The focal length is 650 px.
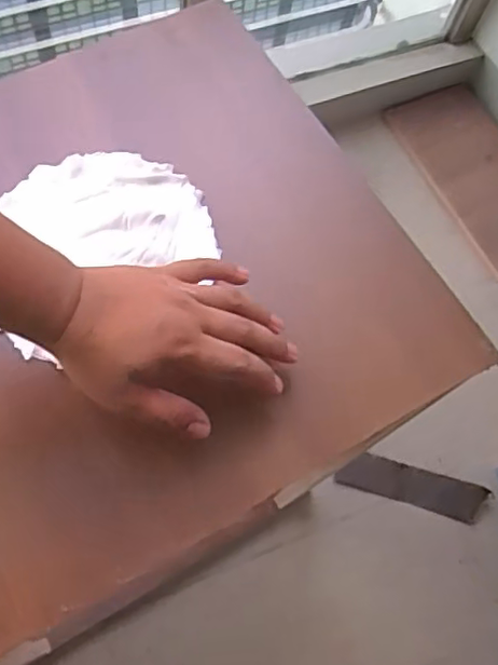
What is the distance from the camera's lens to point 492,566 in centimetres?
112.4

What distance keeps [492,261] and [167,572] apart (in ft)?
2.697

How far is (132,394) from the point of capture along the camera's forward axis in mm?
402

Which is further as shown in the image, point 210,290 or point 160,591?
point 160,591

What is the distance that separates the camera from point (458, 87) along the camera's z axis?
1.368m

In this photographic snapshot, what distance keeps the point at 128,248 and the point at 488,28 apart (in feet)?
3.701

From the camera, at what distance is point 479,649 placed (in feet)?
3.536

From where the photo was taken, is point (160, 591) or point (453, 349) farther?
point (160, 591)

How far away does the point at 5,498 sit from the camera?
1.409ft

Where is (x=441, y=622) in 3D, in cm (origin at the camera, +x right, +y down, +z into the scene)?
(28.4, 42.6, 109.0)

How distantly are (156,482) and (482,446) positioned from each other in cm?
87.6

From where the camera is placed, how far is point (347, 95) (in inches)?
51.23

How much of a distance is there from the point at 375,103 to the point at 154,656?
1.088 meters

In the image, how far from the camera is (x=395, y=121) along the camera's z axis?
1363mm

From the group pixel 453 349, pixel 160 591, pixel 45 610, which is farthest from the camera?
pixel 160 591

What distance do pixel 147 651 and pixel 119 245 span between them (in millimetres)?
750

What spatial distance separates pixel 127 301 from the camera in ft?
1.327

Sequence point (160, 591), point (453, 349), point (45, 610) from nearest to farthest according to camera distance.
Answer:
point (45, 610) < point (453, 349) < point (160, 591)

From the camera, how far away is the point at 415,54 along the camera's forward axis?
1325 millimetres

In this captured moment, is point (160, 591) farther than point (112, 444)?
Yes

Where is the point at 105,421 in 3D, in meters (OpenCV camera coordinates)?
(-0.102, 0.059, 0.456)

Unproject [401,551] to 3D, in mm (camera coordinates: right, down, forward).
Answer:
(235, 335, 1122)

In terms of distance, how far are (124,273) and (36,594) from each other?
0.205 meters
